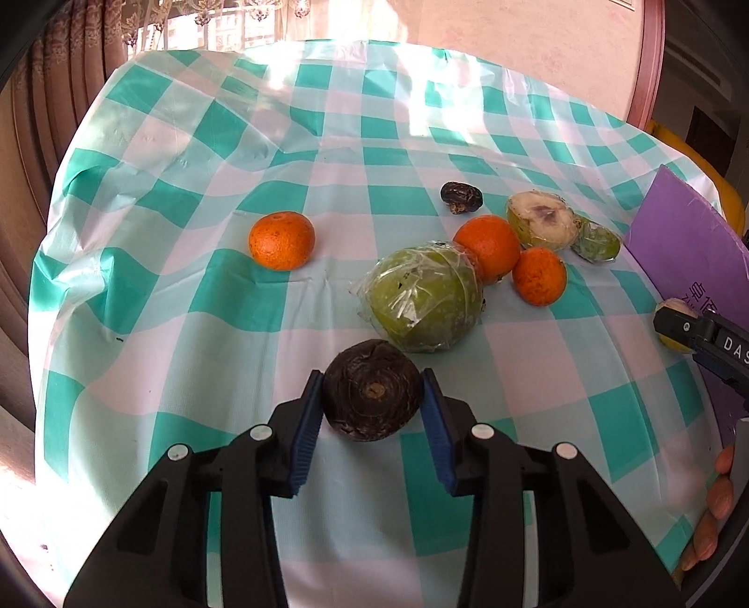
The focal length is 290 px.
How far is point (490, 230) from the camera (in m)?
0.148
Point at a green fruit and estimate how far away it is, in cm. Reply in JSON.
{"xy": [422, 294], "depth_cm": 13.1}
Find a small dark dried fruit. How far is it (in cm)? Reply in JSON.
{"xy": [461, 197], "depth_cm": 21.6}
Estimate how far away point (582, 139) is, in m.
0.395
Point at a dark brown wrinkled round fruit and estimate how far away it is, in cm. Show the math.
Position in the image: (373, 387)
Edge pixels: (333, 361), (406, 422)
Size in pixels = √((406 − 333)² + (422 − 361)²) = 95 px
Real size ≈ 3.8 cm
Distance from the camera = focal length × real size ÷ size in pixels = 290 × 3.8 ÷ 95 = 11.6 cm
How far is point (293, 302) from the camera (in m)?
0.161
